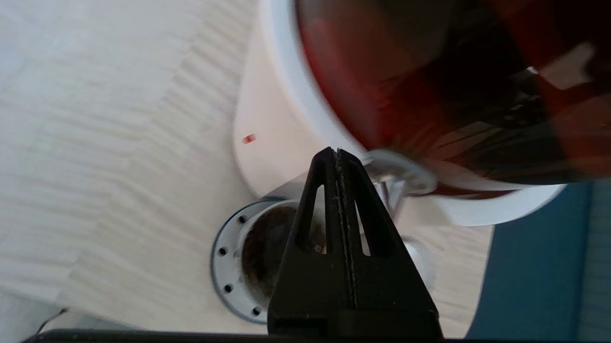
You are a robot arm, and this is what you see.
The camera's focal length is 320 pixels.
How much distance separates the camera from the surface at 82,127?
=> It's 12.6 in away.
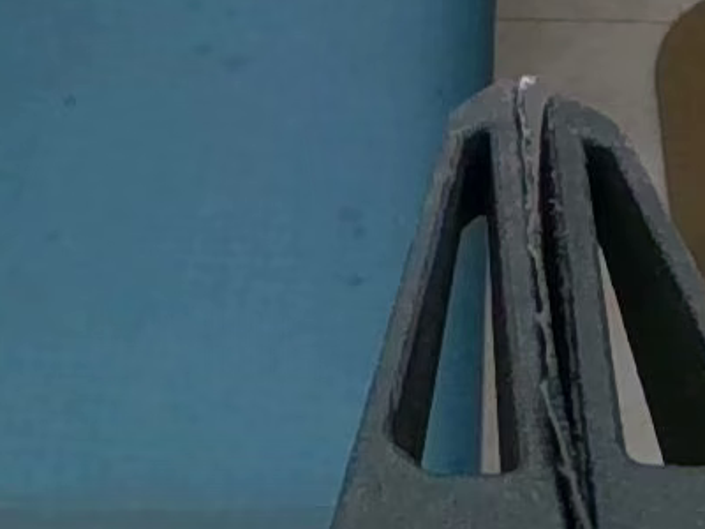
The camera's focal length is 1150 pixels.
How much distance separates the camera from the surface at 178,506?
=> It's 21.3 in away.
